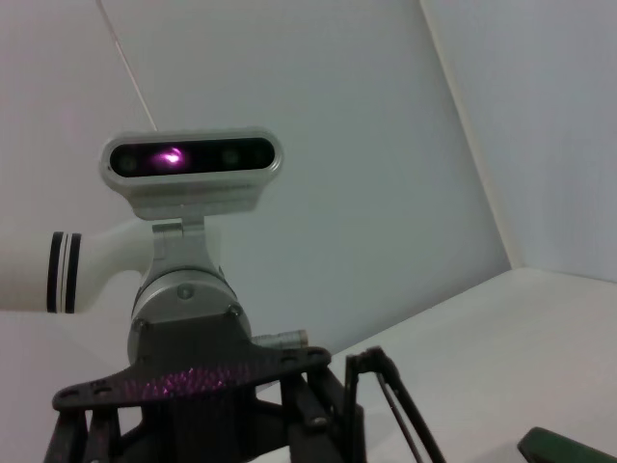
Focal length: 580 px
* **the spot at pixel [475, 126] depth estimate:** 30.3 inches.
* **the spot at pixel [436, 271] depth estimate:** 31.3 inches.
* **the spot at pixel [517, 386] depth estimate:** 19.9 inches.
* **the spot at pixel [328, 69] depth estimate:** 28.7 inches.
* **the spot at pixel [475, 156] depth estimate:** 31.1 inches.
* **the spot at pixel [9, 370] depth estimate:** 27.0 inches.
